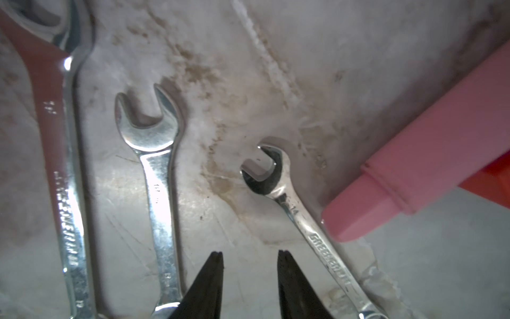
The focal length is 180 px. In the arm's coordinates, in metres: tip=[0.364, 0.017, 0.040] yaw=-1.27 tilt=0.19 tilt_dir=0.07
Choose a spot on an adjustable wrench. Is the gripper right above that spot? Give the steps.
Adjustable wrench: pixel (271, 184)
Where the gripper would land: (251, 227)
Gap right in the picture ≈ 0.014 m
Gap up in the picture ≈ 0.030 m
Picture right, in the arm's axes = (cos(yaw), sin(yaw)) = (cos(-1.27), sin(-1.27)) = (0.296, -0.955)
Picture up, in the arm's axes = (-sin(yaw), cos(yaw)) = (0.955, 0.296)
Move = gap right × picture right + gap up × picture up = 0.014 × (0.296, -0.955) + 0.030 × (0.955, 0.296) = (0.033, -0.004) m
Target = tip + move = (0.364, 0.017) + (0.033, -0.004) = (0.397, 0.013) m
Distance to move = √(0.033² + (-0.004)²) = 0.033 m
Lined up (within 0.02 m)? 0.033 ≥ 0.02, so no
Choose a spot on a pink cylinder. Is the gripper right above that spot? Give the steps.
Pink cylinder: pixel (457, 136)
Where the gripper would land: (251, 227)
Gap right in the picture ≈ 0.088 m
Gap up in the picture ≈ 0.063 m
Picture right, in the arm's axes = (cos(yaw), sin(yaw)) = (cos(-1.27), sin(-1.27)) = (0.296, -0.955)
Picture up, in the arm's axes = (-sin(yaw), cos(yaw)) = (0.955, 0.296)
Move = gap right × picture right + gap up × picture up = 0.088 × (0.296, -0.955) + 0.063 × (0.955, 0.296) = (0.086, -0.065) m
Target = tip + move = (0.364, 0.017) + (0.086, -0.065) = (0.450, -0.048) m
Distance to move = √(0.086² + (-0.065)²) = 0.108 m
Lined up (within 0.02 m)? 0.108 ≥ 0.02, so no
